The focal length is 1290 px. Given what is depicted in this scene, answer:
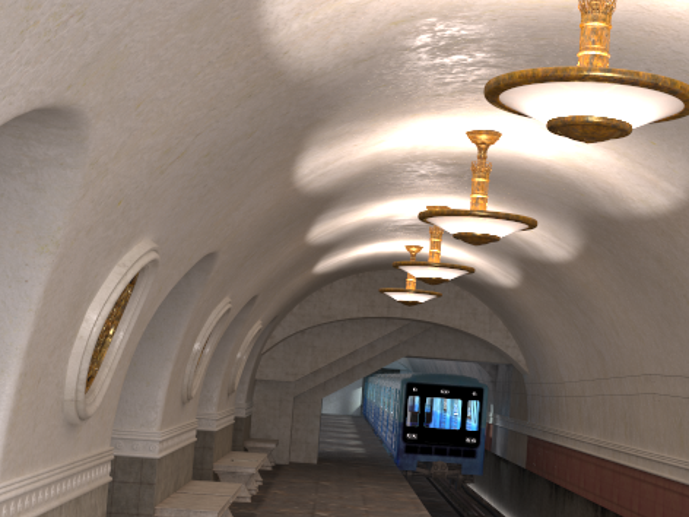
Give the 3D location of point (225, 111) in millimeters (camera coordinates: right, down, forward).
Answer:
(-650, -805, 7184)

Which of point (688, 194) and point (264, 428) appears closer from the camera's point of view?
point (688, 194)

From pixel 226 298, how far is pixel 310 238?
6.61 ft

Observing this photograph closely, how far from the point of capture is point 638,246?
41.9 feet

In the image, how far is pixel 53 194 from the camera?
6.01 metres

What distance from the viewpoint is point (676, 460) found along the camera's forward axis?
47.5 feet

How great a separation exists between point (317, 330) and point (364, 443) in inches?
464

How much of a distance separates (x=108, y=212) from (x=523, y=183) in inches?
273

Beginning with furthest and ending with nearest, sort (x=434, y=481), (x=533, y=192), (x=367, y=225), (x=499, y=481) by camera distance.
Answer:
1. (x=434, y=481)
2. (x=499, y=481)
3. (x=367, y=225)
4. (x=533, y=192)

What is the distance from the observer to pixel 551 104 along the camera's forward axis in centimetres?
583

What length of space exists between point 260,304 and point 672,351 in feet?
21.5

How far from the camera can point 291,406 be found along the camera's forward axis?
87.3ft

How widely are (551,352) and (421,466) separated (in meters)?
12.4

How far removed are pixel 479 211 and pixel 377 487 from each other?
1291cm

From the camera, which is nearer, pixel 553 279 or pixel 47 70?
pixel 47 70

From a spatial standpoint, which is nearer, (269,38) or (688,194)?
(269,38)

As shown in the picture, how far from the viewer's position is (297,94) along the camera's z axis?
7874mm

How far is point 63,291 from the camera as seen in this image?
681 cm

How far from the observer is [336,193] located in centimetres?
1301

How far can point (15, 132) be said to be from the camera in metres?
5.59

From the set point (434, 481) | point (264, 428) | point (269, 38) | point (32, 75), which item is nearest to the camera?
point (32, 75)

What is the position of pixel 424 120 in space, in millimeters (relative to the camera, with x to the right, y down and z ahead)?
(634, -1093, 10267)

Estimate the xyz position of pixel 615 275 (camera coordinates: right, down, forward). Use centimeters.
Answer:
(307, 19, 1454)
